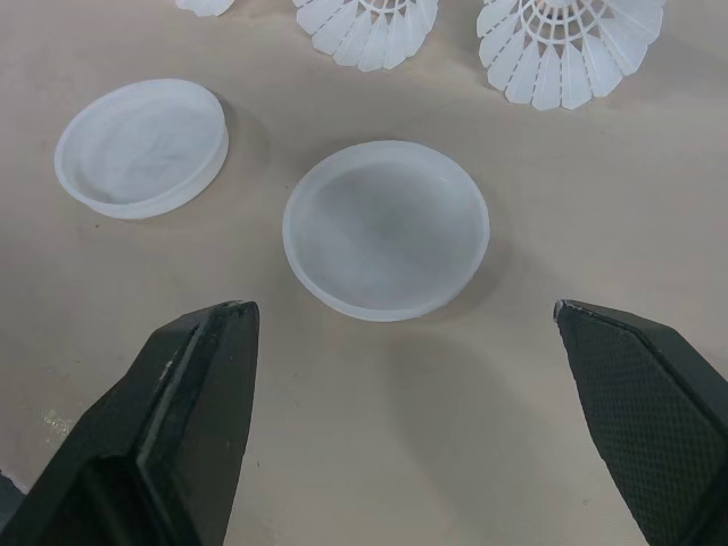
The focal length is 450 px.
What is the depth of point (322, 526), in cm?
10.4
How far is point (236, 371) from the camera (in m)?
0.081
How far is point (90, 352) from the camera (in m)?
0.133
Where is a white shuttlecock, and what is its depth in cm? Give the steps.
Position in the image: (552, 54)
Edges: (480, 55), (644, 55)
Apparent size = 644 - 480 = 164 px
Physical size ≈ 5.7 cm
Depth = focal length · physical size / apparent size = 450 · 5.7 / 164 = 15.6 cm
